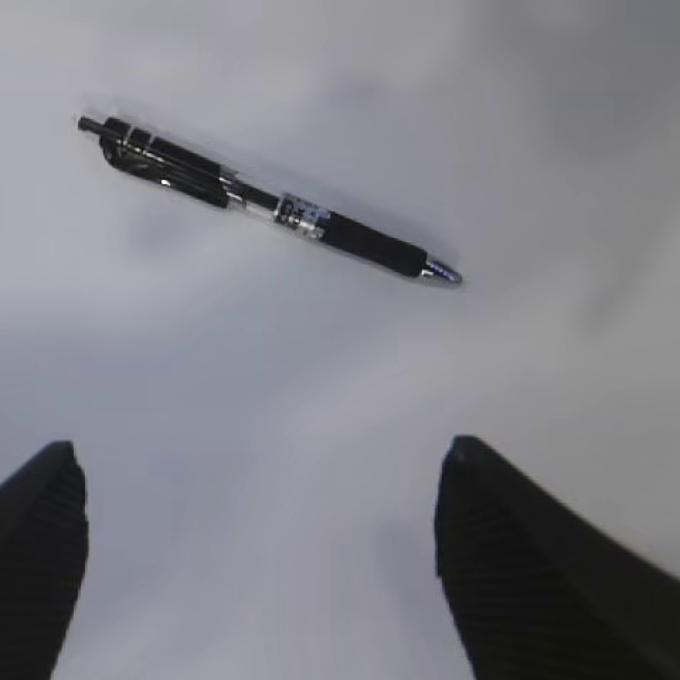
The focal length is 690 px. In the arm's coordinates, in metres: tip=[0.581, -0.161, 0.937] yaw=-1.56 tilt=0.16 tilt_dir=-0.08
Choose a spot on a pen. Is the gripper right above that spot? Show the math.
Pen: pixel (269, 208)
Going straight down, the gripper lands at: (245, 278)
Offset right in the image ≈ 0.009 m
Offset up in the image ≈ 0.027 m
Image right, in the arm's axes = (cos(yaw), sin(yaw)) = (cos(-1.56), sin(-1.56)) = (0.011, -1.000)
Image up, in the arm's axes = (-sin(yaw), cos(yaw)) = (1.000, 0.011)
Move = offset right × image right + offset up × image up = 0.009 × (0.011, -1.000) + 0.027 × (1.000, 0.011) = (0.027, -0.009) m
New position = tip + move = (0.581, -0.161) + (0.027, -0.009) = (0.608, -0.170) m
Length of the move = √(0.027² + (-0.009)²) = 0.028 m
Lined up (within 0.02 m)? 0.028 ≥ 0.02, so no
